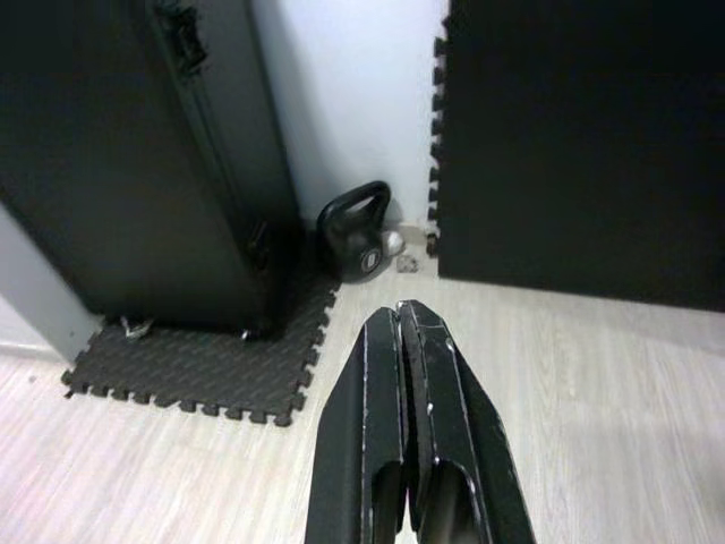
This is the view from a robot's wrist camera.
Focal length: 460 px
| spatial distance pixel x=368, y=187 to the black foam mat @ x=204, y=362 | 548 mm |
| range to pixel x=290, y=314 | 1131 mm |
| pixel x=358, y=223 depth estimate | 1105 mm |
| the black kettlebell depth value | 1112 mm |
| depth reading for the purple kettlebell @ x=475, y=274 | Purple kettlebell not visible |
